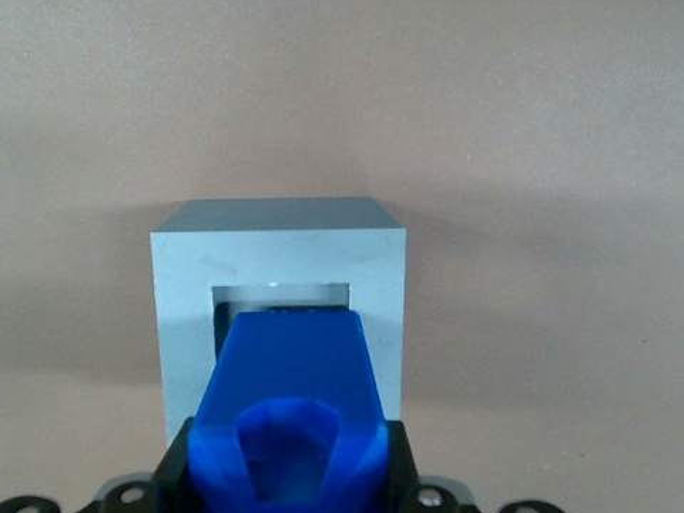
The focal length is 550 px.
In this picture, how far from the camera is the spot at pixel (629, 54)? No need to be exact.
Answer: 27 cm
Give an estimate of the distance between the spot at pixel (629, 54) and the spot at pixel (156, 10). No need to be exact.
Answer: 23 cm
how far behind the spot at pixel (99, 113), depth-wise, is the spot at pixel (480, 265)? No need to be exact.
Answer: 4 cm
Tell me the distance from the camera to the spot at pixel (405, 495). No need to be exact.
Answer: 11 cm
